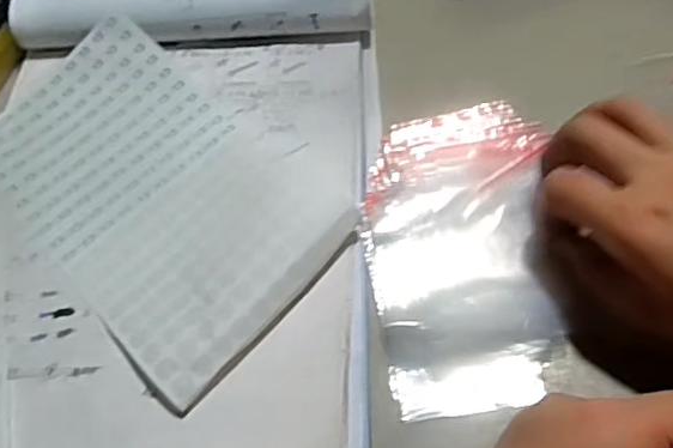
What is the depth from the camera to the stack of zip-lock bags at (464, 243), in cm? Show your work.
Opposite edges: (448, 111), (480, 412)
Physical span parallel to the image plane ≈ 15.7 cm
Span in the image = √((480 - 448)² + (412 - 111)²) = 303 px
Focal length ≈ 680 px
Depth = focal length · physical span / span in the image = 680 · 15.7 / 303 = 35.2 cm
